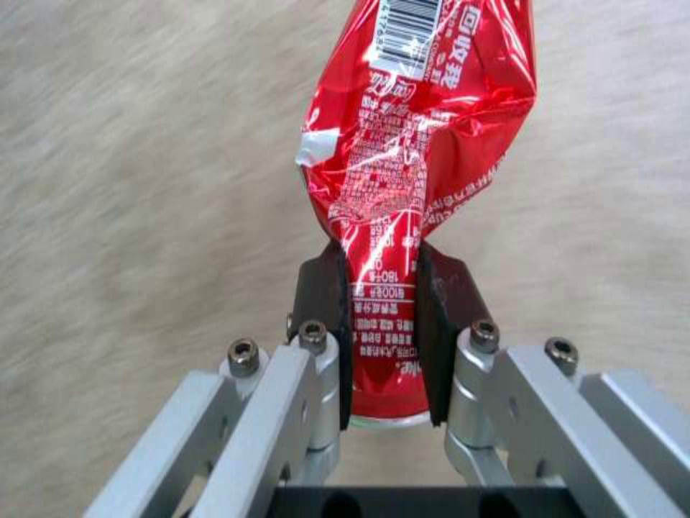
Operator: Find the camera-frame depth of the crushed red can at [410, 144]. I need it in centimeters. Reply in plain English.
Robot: From the lens, the crushed red can at [410, 144] is about 12.0 cm away.
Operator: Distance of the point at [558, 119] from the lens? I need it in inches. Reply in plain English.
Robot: Seen from the camera, the point at [558, 119] lies at a depth of 9.6 in.
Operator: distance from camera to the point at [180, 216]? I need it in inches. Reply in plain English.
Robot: In this image, the depth of the point at [180, 216] is roughly 8.8 in.
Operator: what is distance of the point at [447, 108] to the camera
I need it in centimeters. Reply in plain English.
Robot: The distance from the camera to the point at [447, 108] is 12.1 cm.
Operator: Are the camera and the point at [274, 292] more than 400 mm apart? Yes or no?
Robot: no
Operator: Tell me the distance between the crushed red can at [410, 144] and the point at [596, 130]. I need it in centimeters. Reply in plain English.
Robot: Straight-line distance, the crushed red can at [410, 144] to the point at [596, 130]: 19.6 cm.
